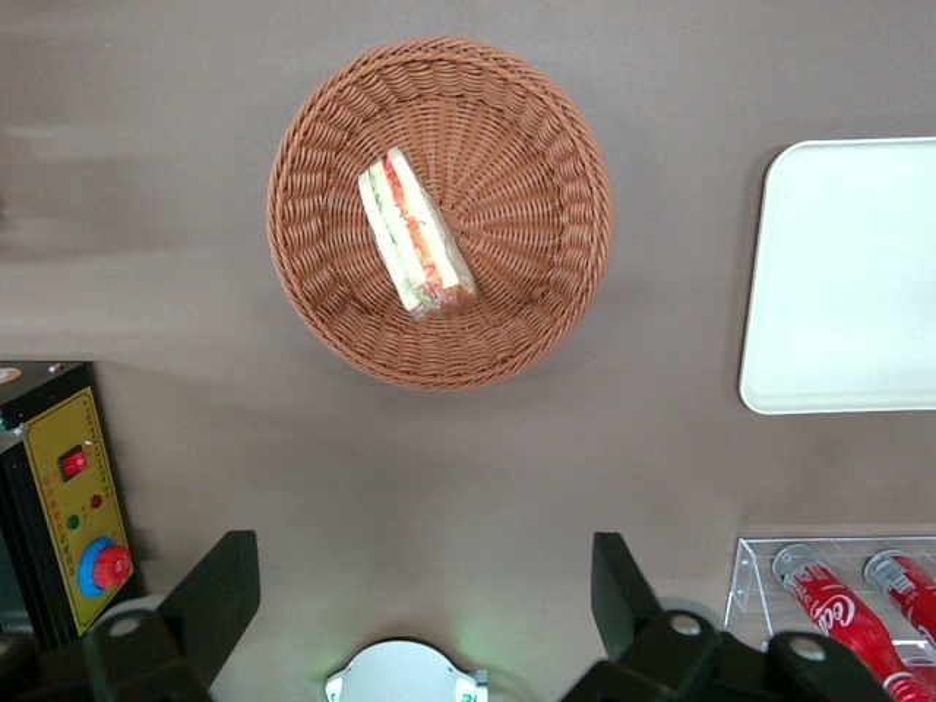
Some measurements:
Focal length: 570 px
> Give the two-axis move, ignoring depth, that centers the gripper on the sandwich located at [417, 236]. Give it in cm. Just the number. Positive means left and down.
[2.8, -10.0]
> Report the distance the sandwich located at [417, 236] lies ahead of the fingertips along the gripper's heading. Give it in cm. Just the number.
29.7
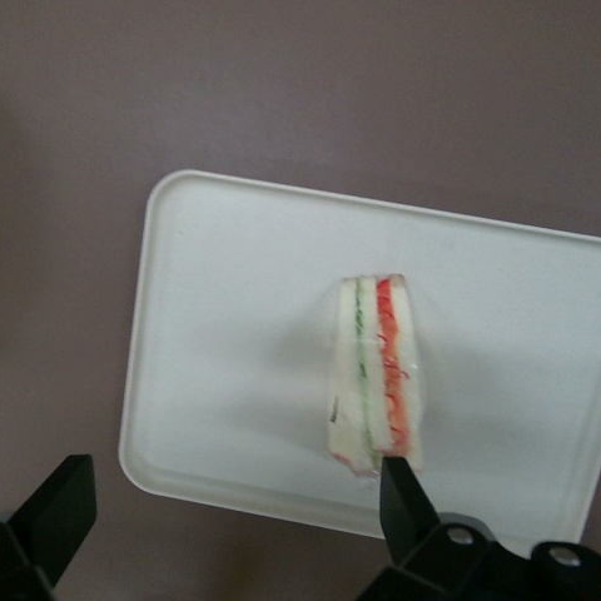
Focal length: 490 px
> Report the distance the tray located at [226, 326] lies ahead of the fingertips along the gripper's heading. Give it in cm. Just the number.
22.7
